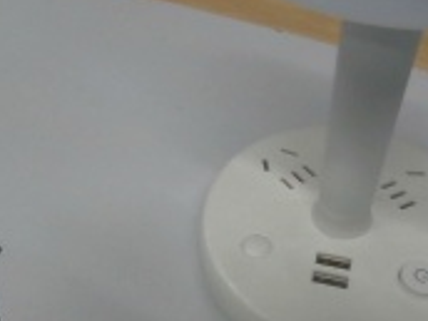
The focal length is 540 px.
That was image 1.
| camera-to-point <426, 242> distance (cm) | 21.2 |
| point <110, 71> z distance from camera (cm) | 35.1 |
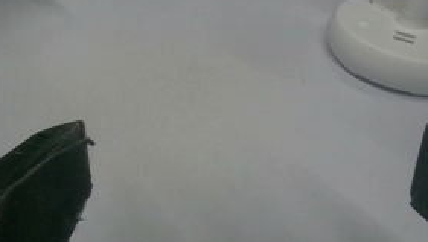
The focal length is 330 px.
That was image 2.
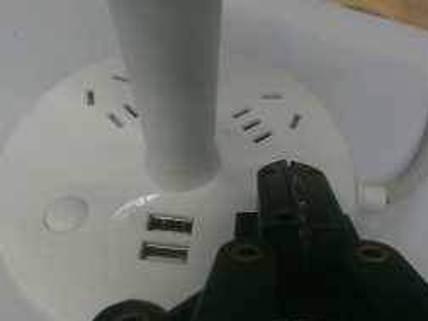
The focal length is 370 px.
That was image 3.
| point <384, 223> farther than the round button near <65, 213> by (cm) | 3.0 |
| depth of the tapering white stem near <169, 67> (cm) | 8.0 |
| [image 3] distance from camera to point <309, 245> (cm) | 7.4 |
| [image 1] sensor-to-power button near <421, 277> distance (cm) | 20.0 |
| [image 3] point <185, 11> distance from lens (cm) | 6.9 |
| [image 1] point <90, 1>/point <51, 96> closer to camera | point <51, 96> |
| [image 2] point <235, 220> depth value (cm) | 15.9 |
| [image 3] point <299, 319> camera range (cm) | 7.6 |
